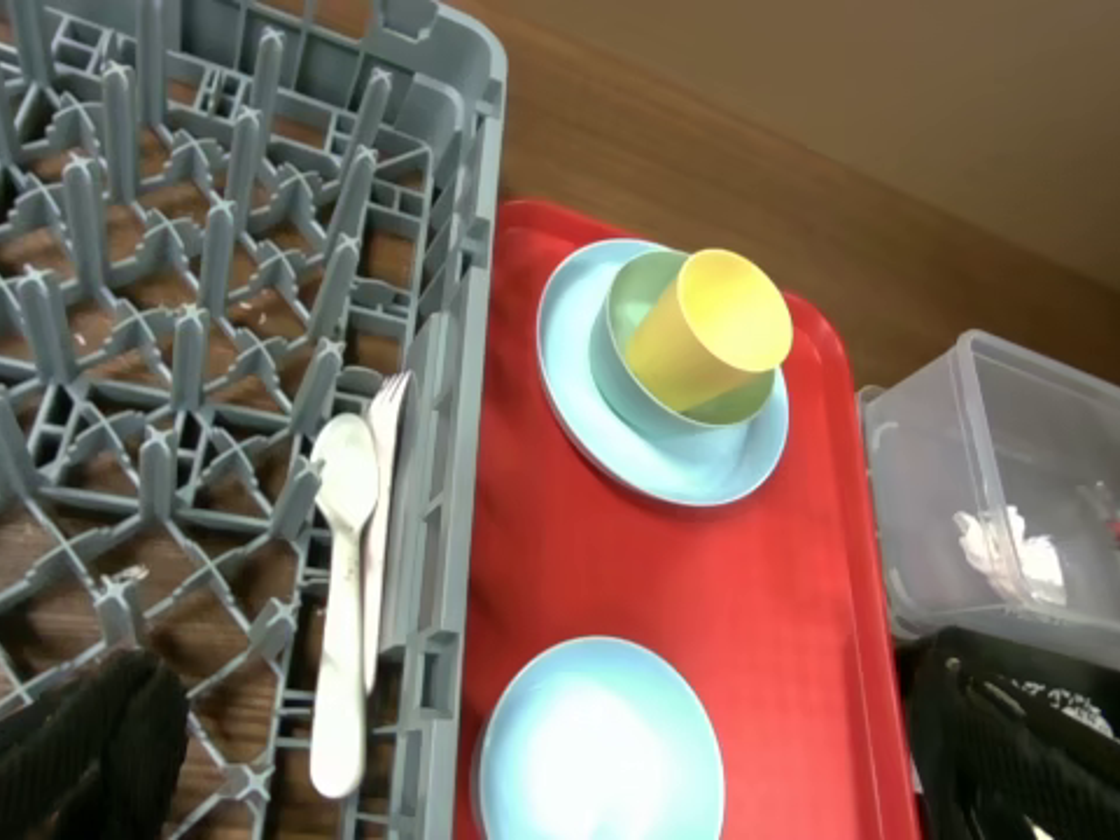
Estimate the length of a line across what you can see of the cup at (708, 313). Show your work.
True size ≈ 9.2 cm
Opposite edges: (624, 351), (773, 286)
Size in pixels = sqrt((773 - 624)^2 + (351 - 286)^2) = 163 px
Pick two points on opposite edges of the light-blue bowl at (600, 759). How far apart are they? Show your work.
True size ≈ 10.9 cm
Opposite edges: (484, 738), (715, 738)
Size in pixels = 715 - 484 = 231 px
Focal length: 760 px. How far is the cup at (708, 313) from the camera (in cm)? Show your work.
Depth = focal length * true size / size in pixels = 760 * 9.2 / 163 = 42.9 cm
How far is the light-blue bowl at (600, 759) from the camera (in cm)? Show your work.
Depth = focal length * true size / size in pixels = 760 * 10.9 / 231 = 35.9 cm
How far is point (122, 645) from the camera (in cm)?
30.5
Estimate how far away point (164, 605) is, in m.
0.313
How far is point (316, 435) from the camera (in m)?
0.359
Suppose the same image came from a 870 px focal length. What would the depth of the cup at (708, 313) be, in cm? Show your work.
Depth = focal length * true size / size in pixels = 870 * 9.2 / 163 = 49.1 cm
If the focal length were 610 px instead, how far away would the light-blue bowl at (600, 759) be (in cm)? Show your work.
Depth = focal length * true size / size in pixels = 610 * 10.9 / 231 = 28.8 cm
